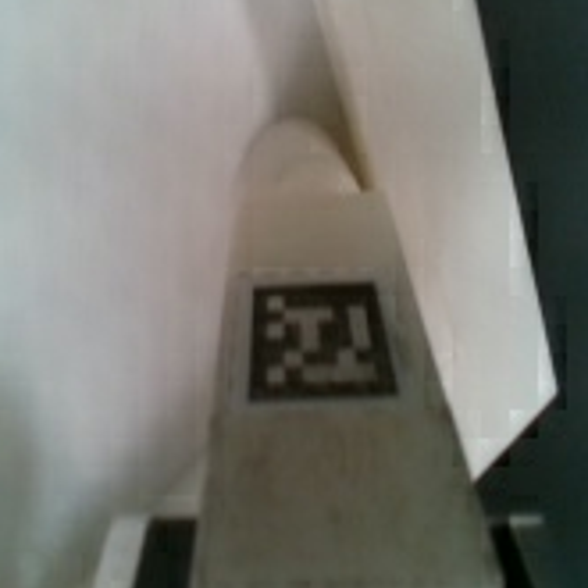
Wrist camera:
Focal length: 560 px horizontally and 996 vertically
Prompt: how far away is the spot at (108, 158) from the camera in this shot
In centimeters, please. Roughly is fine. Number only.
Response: 14

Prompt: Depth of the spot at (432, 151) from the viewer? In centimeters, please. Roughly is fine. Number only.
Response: 12

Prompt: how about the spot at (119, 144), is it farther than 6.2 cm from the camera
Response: yes

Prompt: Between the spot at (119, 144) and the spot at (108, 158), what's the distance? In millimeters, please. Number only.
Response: 3

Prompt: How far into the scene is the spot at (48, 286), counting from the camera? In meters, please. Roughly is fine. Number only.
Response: 0.14

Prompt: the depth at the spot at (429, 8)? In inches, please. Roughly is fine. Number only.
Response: 5

